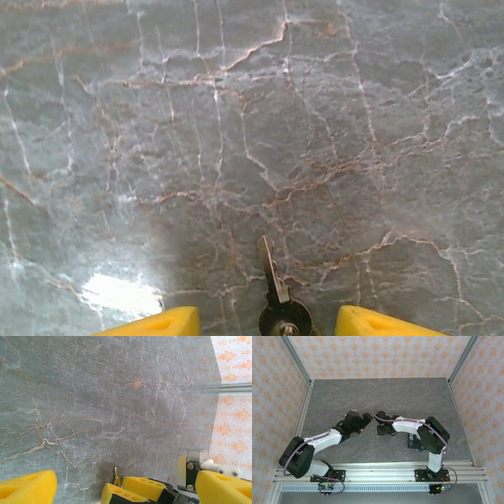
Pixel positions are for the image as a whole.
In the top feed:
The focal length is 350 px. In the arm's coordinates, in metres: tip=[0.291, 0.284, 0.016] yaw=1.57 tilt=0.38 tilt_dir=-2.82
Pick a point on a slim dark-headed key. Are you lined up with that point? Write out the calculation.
Slim dark-headed key: at (276, 300)
Going straight down, the gripper lands at: (270, 323)
Gap right in the picture ≈ 0.002 m
Gap up in the picture ≈ 0.006 m
Picture right, in the arm's axes = (cos(yaw), sin(yaw)) = (cos(1.57), sin(1.57)) = (0.001, 1.000)
Picture up, in the arm's axes = (-sin(yaw), cos(yaw)) = (-1.000, 0.001)
Move = gap right * picture right + gap up * picture up = 0.002 * (0.001, 1.000) + 0.006 * (-1.000, 0.001) = (-0.006, 0.002) m
Goal = tip + move = (0.291, 0.284) + (-0.006, 0.002) = (0.285, 0.286) m
Length of the move = sqrt((-0.006)^2 + 0.002^2) = 0.006 m
Lined up (within 0.02 m)? 0.006 < 0.02, so yes
